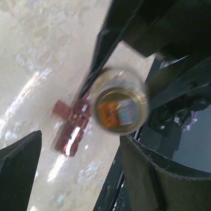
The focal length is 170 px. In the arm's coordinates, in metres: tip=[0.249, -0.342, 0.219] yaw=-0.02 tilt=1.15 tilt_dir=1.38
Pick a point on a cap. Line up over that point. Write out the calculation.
Cap: at (119, 106)
Where the gripper would land: (45, 146)
Error right in the image ≈ 0.016 m
Error up in the image ≈ 0.016 m
Image right, in the arm's axes = (cos(yaw), sin(yaw)) = (cos(-0.02), sin(-0.02)) = (1.000, -0.020)
Image up, in the arm's axes = (-sin(yaw), cos(yaw)) = (0.020, 1.000)
Move = error right * image right + error up * image up = 0.016 * (1.000, -0.020) + 0.016 * (0.020, 1.000) = (0.016, 0.016) m
Goal = tip + move = (0.249, -0.342) + (0.016, 0.016) = (0.265, -0.326) m
Distance to move = sqrt(0.016^2 + 0.016^2) = 0.023 m
Lined up already (within 0.02 m)? 0.023 >= 0.02, so no
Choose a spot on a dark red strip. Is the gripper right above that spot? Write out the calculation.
Dark red strip: at (71, 129)
Where the gripper would land: (45, 146)
Error right in the image ≈ 0.045 m
Error up in the image ≈ 0.032 m
Image right, in the arm's axes = (cos(yaw), sin(yaw)) = (cos(-0.02), sin(-0.02)) = (1.000, -0.020)
Image up, in the arm's axes = (-sin(yaw), cos(yaw)) = (0.020, 1.000)
Move = error right * image right + error up * image up = 0.045 * (1.000, -0.020) + 0.032 * (0.020, 1.000) = (0.046, 0.031) m
Goal = tip + move = (0.249, -0.342) + (0.046, 0.031) = (0.295, -0.311) m
Distance to move = sqrt(0.046^2 + 0.031^2) = 0.055 m
Lined up (within 0.02 m)? 0.055 >= 0.02, so no
